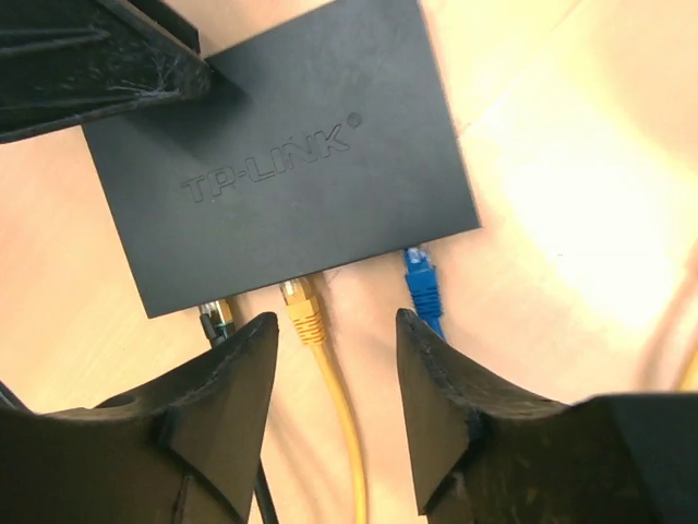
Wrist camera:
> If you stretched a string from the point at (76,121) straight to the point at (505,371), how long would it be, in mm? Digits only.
195
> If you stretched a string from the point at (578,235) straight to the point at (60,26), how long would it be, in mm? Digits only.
197
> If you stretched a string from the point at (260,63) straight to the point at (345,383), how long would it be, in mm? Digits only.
151
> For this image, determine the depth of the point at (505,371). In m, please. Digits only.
0.196
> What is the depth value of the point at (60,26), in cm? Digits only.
12.4
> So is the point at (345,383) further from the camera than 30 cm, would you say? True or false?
False.
